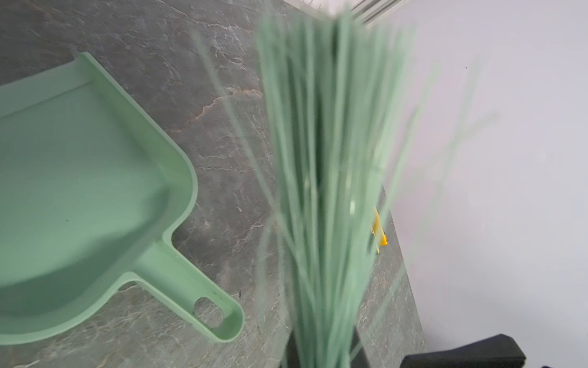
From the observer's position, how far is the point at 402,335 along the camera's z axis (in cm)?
45.9

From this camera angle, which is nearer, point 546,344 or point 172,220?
point 172,220

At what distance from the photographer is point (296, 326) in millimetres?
69

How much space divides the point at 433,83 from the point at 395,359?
46.7cm

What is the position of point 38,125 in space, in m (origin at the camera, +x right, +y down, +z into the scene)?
(-0.162, -0.035, 0.190)

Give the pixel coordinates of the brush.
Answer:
(327, 157)

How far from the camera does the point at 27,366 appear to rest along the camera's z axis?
16.3 cm

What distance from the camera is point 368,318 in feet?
1.308

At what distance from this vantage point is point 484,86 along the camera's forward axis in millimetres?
464

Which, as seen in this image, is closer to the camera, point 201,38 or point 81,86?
point 81,86

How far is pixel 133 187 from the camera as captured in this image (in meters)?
0.220

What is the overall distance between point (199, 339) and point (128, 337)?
0.051 m

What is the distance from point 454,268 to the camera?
54.0 cm

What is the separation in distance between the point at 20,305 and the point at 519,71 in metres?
0.643

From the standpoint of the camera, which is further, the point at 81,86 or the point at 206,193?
the point at 206,193

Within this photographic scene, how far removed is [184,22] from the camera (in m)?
0.288

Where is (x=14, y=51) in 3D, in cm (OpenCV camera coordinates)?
(-17.6, -7.8, 19.1)

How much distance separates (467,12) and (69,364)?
65.3 cm

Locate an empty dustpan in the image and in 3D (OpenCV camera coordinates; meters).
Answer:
(49, 199), at (-0.151, 0.009, 0.185)
